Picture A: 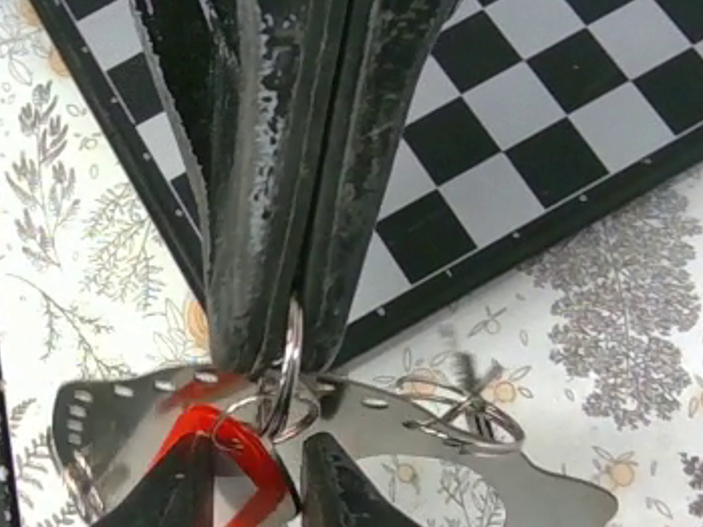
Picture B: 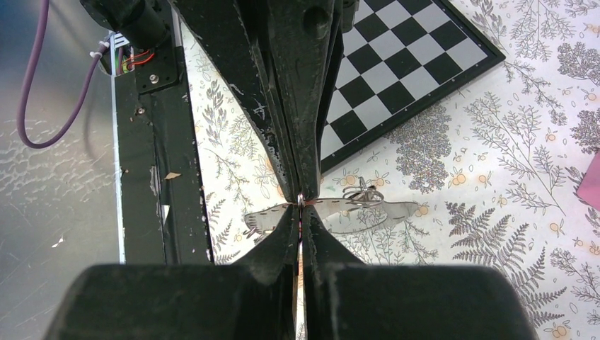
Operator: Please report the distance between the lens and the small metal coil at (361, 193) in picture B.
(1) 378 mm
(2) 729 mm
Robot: 1
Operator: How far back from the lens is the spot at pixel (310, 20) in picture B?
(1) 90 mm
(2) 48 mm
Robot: 1
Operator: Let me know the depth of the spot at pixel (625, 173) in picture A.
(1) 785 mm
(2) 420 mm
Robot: 2
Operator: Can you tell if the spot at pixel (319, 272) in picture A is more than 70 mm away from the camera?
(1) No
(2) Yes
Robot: 2
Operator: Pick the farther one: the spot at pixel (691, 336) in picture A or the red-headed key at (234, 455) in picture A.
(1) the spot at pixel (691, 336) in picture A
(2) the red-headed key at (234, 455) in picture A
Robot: 1
